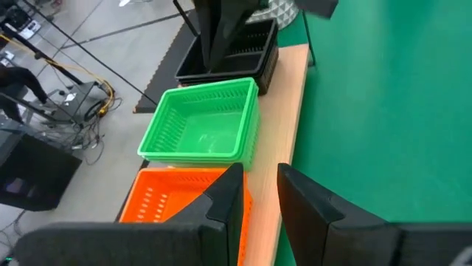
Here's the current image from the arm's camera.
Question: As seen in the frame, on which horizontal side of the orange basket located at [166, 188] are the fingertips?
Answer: Right

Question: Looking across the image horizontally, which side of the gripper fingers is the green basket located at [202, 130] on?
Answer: Left

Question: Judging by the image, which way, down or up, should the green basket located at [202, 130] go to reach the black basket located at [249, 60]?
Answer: Up

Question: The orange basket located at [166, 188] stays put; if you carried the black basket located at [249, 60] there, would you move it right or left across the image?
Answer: Left

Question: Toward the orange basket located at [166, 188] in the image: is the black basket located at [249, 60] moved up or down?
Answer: Down

